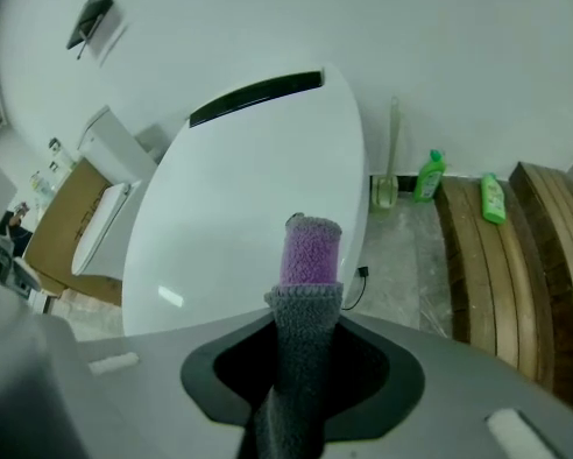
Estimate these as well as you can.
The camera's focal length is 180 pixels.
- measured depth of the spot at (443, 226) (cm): 49.2
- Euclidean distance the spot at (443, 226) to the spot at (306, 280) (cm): 68.7
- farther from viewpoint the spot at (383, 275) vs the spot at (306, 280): spot at (383, 275)
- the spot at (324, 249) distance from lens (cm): 8.9
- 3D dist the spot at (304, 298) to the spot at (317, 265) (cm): 1.8
